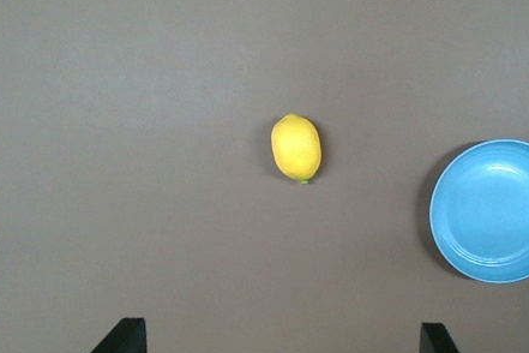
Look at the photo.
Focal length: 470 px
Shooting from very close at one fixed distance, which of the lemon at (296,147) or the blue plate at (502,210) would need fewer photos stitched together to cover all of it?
The lemon
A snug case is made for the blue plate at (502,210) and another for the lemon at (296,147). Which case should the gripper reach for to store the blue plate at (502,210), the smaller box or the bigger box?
The bigger box
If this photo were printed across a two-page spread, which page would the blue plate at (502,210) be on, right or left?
Right
